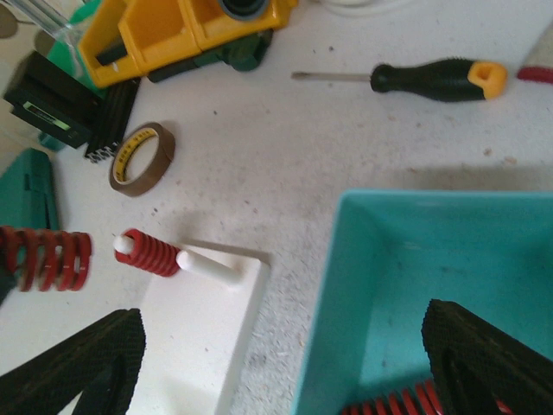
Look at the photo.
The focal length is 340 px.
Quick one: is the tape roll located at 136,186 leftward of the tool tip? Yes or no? Yes.
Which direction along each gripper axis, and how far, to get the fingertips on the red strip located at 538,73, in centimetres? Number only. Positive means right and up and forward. [17.3, 5.1, 17.0]
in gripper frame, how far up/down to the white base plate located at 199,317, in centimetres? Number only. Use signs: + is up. -13.2
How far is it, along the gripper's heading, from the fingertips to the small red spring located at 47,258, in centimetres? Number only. 4.7
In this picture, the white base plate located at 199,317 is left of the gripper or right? left
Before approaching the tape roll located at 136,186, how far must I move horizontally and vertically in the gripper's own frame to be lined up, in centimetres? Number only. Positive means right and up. [-17.0, -8.6]
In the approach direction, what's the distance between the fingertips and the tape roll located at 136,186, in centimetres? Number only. 29.4
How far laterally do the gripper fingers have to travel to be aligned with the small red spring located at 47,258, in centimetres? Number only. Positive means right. -10.1
